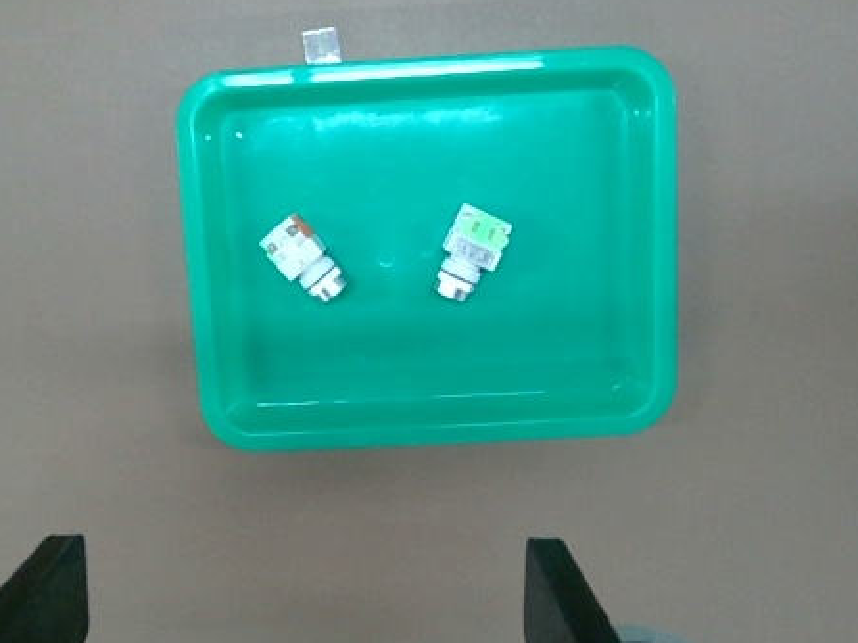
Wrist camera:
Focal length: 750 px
What does the green tray measure across, in mm? Digits only. Answer: 329
